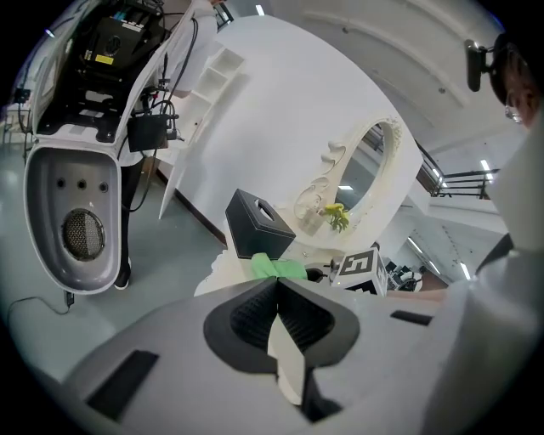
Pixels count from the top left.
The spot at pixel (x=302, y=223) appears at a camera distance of 425 mm.
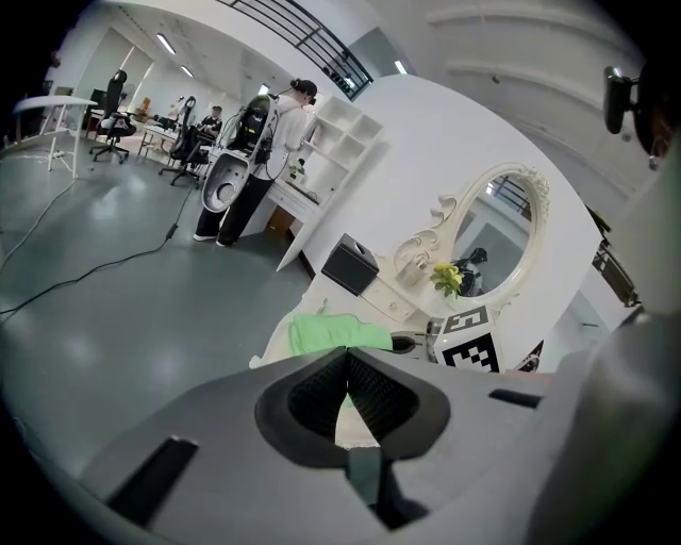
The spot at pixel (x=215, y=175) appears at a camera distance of 904 mm.
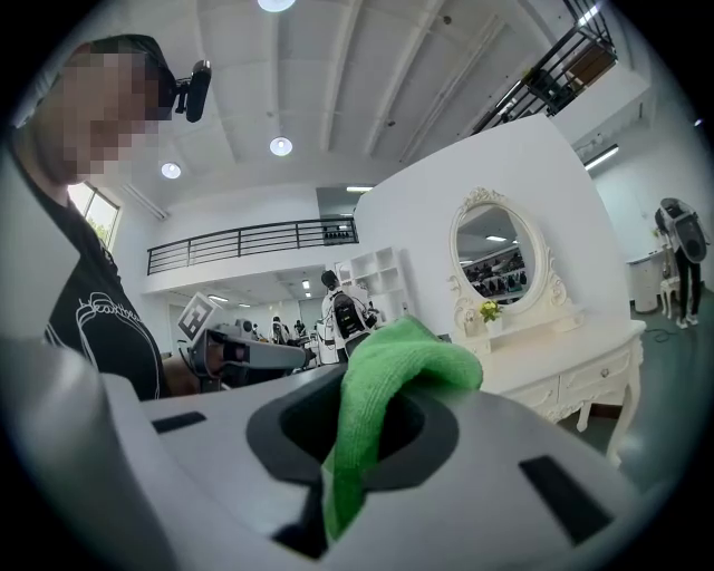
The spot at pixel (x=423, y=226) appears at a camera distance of 2050 mm.
